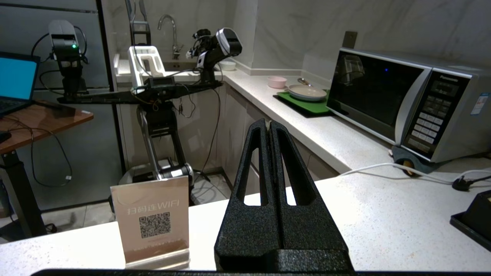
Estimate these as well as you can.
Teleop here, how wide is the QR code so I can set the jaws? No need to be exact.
0.04 metres

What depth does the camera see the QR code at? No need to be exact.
0.38 metres

